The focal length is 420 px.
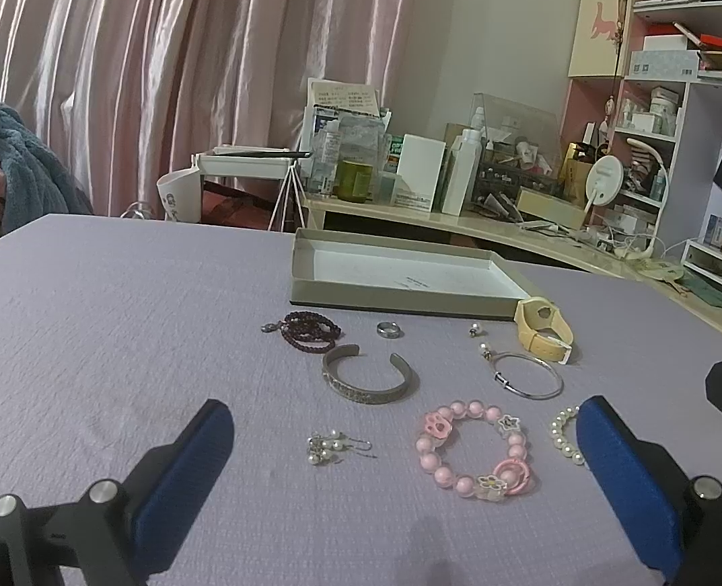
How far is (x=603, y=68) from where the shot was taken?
1.08 meters

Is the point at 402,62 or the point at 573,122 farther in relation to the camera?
the point at 573,122

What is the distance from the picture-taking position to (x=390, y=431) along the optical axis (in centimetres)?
25.6

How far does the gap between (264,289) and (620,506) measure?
1.292 feet

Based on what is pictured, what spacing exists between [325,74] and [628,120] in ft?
3.23

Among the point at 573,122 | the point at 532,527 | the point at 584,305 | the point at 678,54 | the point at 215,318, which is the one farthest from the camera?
the point at 573,122

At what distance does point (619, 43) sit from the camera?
98.9cm

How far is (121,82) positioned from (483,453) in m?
1.29

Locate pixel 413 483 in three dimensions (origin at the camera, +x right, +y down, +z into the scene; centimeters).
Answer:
(2.8, 10.8, 21.6)

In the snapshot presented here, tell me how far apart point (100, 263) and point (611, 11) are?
1598mm

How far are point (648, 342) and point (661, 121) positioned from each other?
0.92m

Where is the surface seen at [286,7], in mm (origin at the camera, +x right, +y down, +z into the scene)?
(-250, -854, 1015)

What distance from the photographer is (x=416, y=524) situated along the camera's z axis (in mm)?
188

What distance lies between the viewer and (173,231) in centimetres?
56.5

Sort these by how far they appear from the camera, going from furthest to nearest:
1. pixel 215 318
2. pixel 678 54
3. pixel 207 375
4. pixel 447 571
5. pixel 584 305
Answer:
pixel 678 54
pixel 584 305
pixel 215 318
pixel 207 375
pixel 447 571

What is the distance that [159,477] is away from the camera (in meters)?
0.07

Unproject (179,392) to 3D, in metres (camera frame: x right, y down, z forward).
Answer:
(-0.124, 0.066, 0.256)

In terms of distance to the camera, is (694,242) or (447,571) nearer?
(447,571)

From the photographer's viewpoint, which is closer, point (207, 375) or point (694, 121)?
point (207, 375)

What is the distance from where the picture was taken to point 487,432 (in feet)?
0.86

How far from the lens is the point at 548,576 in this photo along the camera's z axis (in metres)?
0.15

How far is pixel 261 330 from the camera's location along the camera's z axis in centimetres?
34.9

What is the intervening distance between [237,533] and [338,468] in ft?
0.24
